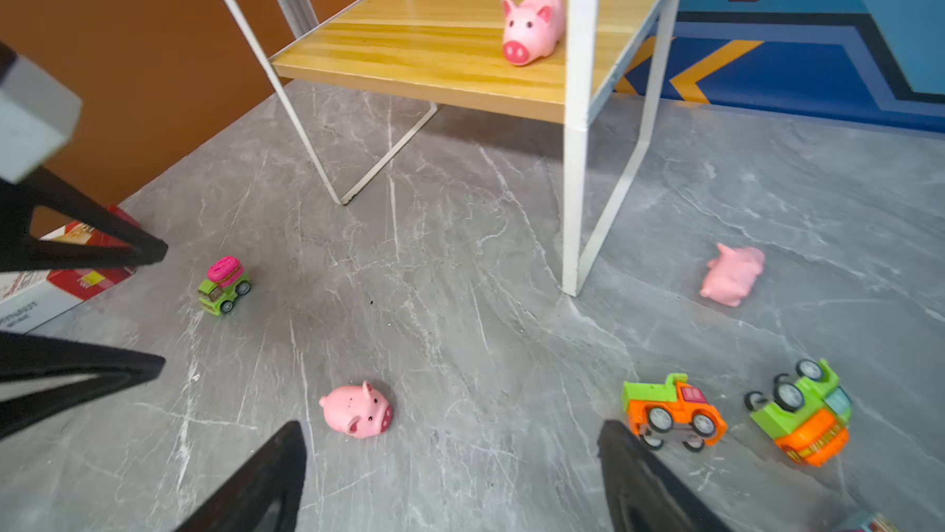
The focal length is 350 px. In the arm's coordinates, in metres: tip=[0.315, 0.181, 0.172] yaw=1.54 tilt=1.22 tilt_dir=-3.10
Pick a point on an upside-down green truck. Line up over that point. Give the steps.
Upside-down green truck: at (801, 411)
Spot straight below the gripper: (500, 517)
Error right in the image ≈ 0.173 m
Error up in the image ≈ 0.037 m
Image right, in the arm's axes = (cos(yaw), sin(yaw)) = (cos(1.54), sin(1.54)) = (0.031, 1.000)
Image up, in the arm's axes = (-sin(yaw), cos(yaw)) = (-1.000, 0.031)
Move = error right * image right + error up * image up = 0.173 * (0.031, 1.000) + 0.037 * (-1.000, 0.031) = (-0.032, 0.174) m
Target = tip + move = (0.315, 0.181) + (-0.032, 0.174) = (0.283, 0.355) m
Distance to move = sqrt((-0.032)^2 + 0.174^2) = 0.177 m
Lined up before the move (within 0.02 m)? 0.177 >= 0.02, so no
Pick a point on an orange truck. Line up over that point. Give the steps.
Orange truck: at (673, 411)
Spot straight below the gripper: (500, 517)
Error right in the image ≈ 0.107 m
Error up in the image ≈ 0.040 m
Image right, in the arm's axes = (cos(yaw), sin(yaw)) = (cos(1.54), sin(1.54)) = (0.031, 1.000)
Image up, in the arm's axes = (-sin(yaw), cos(yaw)) = (-1.000, 0.031)
Move = error right * image right + error up * image up = 0.107 * (0.031, 1.000) + 0.040 * (-1.000, 0.031) = (-0.037, 0.108) m
Target = tip + move = (0.315, 0.181) + (-0.037, 0.108) = (0.278, 0.289) m
Distance to move = sqrt((-0.037)^2 + 0.108^2) = 0.114 m
Lined up before the move (within 0.02 m)? 0.114 >= 0.02, so no
